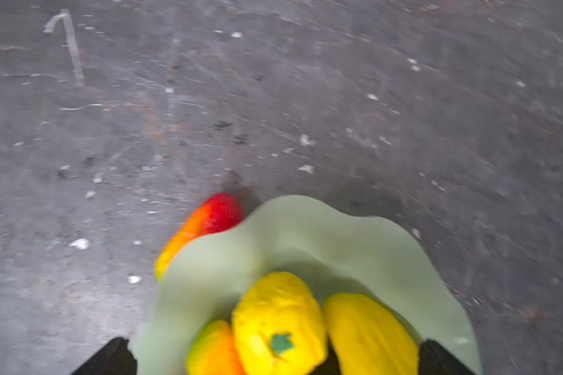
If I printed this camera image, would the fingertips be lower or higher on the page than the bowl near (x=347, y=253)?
In the camera image, the fingertips appear lower than the bowl near (x=347, y=253).
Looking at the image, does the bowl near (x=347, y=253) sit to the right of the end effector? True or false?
true
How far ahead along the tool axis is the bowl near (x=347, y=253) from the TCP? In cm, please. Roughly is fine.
It's 11 centimeters.
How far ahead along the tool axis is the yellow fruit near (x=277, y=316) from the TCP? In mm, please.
Estimated 69 millimeters.
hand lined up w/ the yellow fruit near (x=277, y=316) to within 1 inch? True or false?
false
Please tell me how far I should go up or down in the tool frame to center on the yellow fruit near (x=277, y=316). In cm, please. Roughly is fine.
Move 7 centimeters down.
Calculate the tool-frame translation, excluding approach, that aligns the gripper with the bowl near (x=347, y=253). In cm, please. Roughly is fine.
Move 5 centimeters right and 5 centimeters down.
